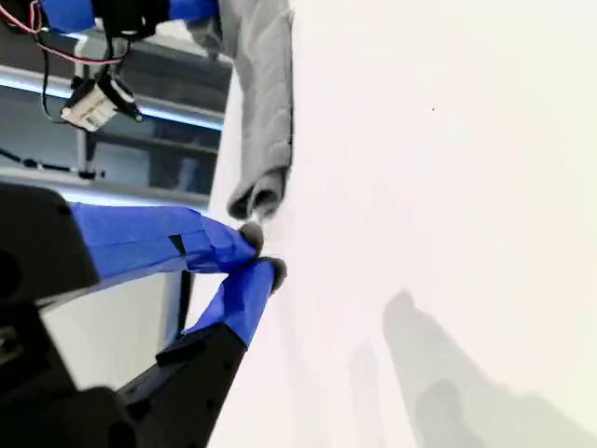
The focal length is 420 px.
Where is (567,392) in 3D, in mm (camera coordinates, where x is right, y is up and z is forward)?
(57, -36, 91)

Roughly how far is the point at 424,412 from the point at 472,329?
33mm

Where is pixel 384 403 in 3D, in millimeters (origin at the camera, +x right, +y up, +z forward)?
(29, -64, 150)

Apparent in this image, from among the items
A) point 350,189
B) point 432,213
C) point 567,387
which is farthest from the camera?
point 350,189

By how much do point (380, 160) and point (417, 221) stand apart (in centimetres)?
4.0

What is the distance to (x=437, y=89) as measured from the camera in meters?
0.15

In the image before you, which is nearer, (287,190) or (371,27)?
(371,27)

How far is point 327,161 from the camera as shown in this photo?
229 millimetres

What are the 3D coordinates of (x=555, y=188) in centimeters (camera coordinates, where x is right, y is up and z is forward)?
(6.0, 0.8, 10.1)

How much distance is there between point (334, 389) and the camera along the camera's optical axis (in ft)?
0.61

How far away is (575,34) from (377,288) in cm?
10.2

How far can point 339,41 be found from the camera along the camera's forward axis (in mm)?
239

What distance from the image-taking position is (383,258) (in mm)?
163

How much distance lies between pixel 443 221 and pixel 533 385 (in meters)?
0.05

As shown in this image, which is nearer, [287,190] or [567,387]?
[567,387]

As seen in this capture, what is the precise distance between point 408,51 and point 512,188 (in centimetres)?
8.2

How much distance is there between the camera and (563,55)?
0.338 ft

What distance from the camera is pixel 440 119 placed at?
0.14 metres

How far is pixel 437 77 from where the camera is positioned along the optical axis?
0.483ft

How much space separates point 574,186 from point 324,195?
14.0 centimetres

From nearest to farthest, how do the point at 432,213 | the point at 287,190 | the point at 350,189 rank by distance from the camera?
the point at 432,213 → the point at 350,189 → the point at 287,190

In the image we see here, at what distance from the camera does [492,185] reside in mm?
118
